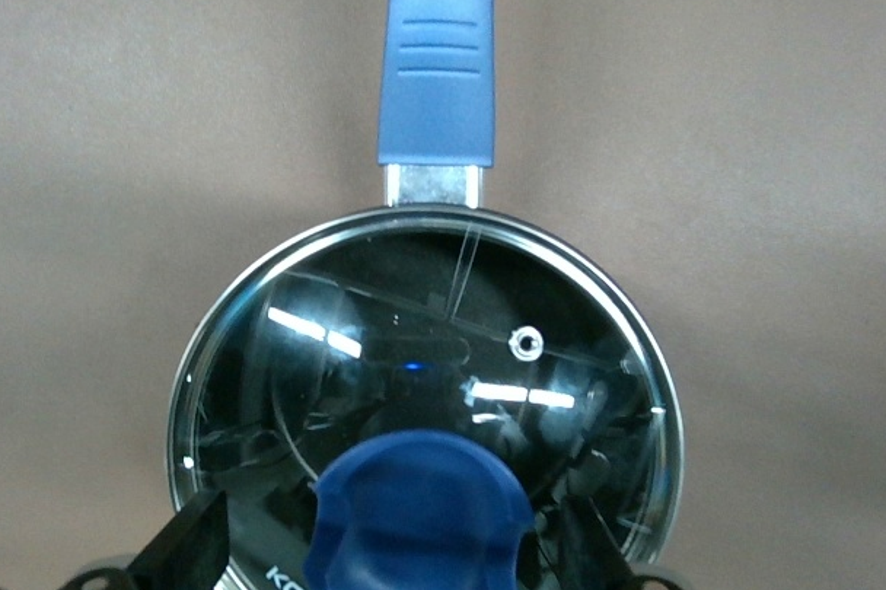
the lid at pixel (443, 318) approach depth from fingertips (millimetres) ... 24
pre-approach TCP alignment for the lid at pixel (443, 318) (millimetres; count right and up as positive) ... [+15, +59]
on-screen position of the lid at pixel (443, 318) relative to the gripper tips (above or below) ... above
